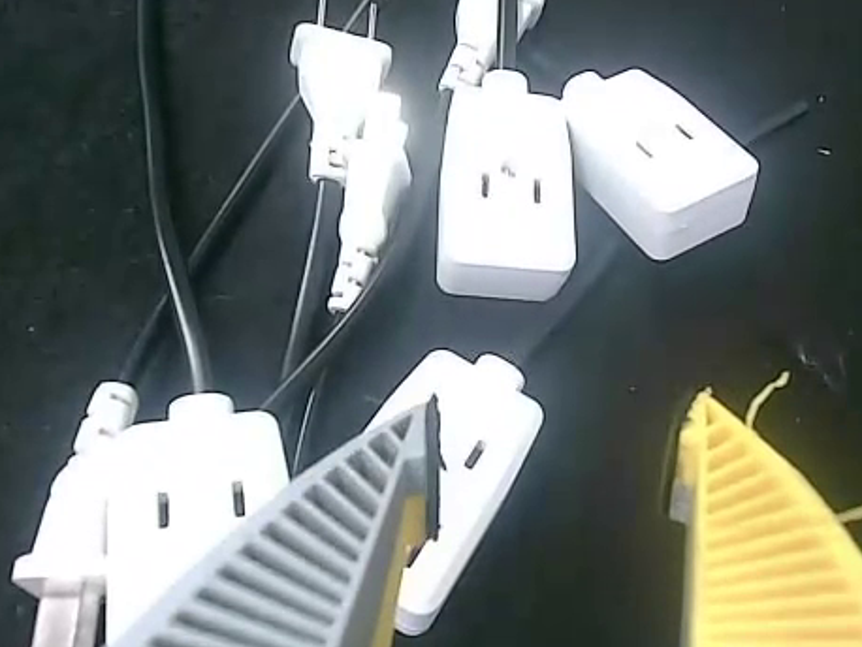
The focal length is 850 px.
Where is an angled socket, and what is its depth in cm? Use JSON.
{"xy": [663, 158], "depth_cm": 20.7}
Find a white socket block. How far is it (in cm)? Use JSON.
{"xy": [480, 461], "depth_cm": 16.5}
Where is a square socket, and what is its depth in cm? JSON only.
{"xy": [503, 198], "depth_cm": 19.7}
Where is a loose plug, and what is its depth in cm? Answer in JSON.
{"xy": [349, 66], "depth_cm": 21.3}
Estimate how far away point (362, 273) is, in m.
0.192
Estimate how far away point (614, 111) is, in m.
0.218
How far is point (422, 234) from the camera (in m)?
0.210
